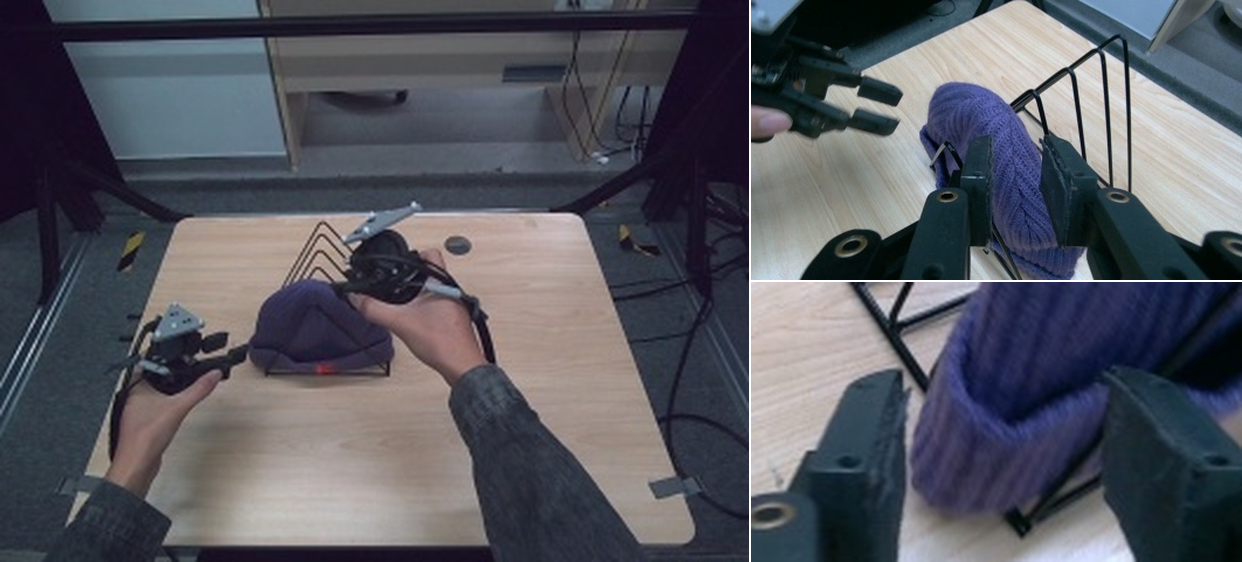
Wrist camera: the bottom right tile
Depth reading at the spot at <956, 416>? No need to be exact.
15 centimeters

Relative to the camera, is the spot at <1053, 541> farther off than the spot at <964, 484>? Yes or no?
yes

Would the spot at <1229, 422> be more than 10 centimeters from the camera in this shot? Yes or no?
yes

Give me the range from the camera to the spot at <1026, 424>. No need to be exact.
15 centimeters

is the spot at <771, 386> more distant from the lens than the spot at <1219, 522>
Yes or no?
yes

